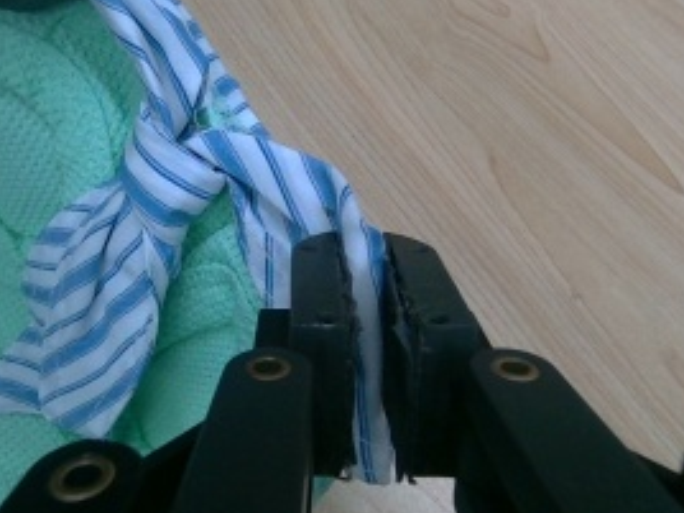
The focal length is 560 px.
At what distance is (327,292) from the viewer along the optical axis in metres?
0.08

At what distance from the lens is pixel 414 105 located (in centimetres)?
20.6

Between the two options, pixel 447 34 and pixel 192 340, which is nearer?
pixel 192 340

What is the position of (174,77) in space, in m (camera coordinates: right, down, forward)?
(-0.029, -0.031, 0.093)

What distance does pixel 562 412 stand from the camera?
0.07m

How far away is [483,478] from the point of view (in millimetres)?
71

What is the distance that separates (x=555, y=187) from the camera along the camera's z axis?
0.671 feet

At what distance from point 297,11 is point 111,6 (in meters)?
0.14

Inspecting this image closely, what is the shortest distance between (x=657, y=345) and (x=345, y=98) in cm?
13.8

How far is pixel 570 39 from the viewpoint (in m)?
0.22

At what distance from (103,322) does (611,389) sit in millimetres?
161

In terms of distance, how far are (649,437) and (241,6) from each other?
20.8cm

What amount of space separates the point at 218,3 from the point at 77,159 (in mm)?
128

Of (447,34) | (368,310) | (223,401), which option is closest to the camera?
(223,401)

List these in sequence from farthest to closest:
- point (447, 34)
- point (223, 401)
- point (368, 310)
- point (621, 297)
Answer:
point (447, 34) → point (621, 297) → point (368, 310) → point (223, 401)

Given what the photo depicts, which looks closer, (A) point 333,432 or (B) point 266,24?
(A) point 333,432

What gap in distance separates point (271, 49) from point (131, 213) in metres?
0.13

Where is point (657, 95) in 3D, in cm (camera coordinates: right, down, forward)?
(12.3, -6.3, 22.2)

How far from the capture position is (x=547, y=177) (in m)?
0.20

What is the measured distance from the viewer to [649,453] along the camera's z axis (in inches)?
7.17

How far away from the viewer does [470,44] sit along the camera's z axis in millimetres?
217

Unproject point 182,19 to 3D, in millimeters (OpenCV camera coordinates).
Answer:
(-28, -42, 94)

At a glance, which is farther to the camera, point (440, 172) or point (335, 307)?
point (440, 172)
